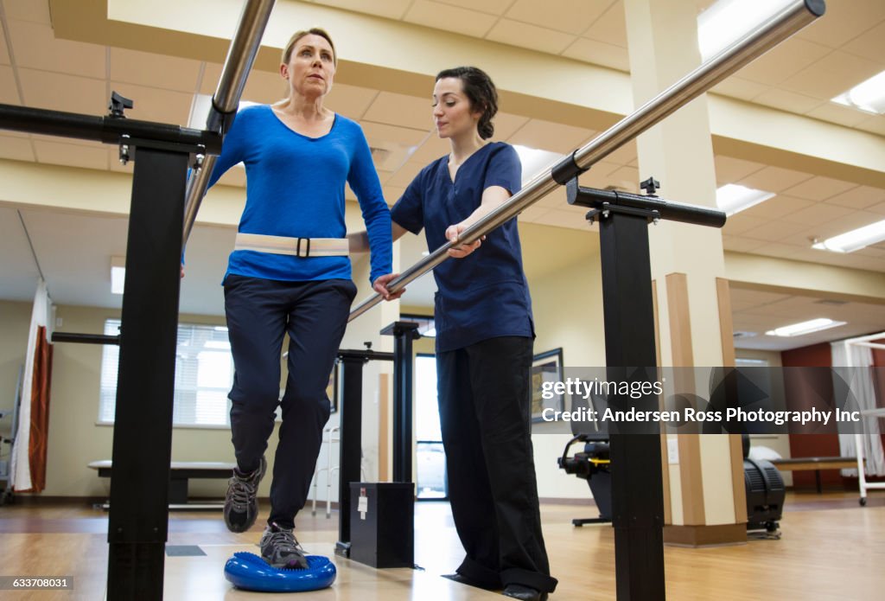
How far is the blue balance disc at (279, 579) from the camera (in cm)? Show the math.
Endpoints: (223, 570), (336, 576)
Real size ≈ 24.5 cm
Size in the image = √((336 - 223)² + (576 - 570)²) = 113 px
Focal length ≈ 730 px
Distance from the camera = focal length · real size / size in the image = 730 · 24.5 / 113 = 158.3 cm
